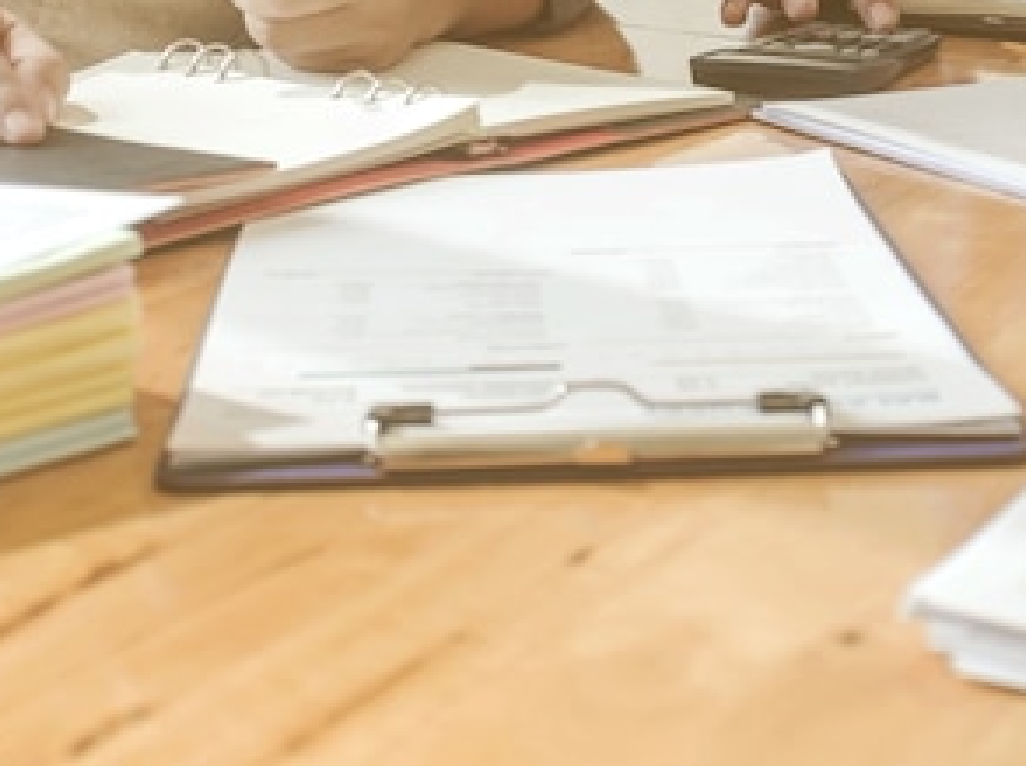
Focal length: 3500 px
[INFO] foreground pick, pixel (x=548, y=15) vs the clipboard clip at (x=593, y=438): clipboard clip at (x=593, y=438)
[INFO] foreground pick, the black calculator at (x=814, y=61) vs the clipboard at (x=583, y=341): clipboard
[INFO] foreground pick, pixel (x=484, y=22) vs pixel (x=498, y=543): pixel (x=498, y=543)
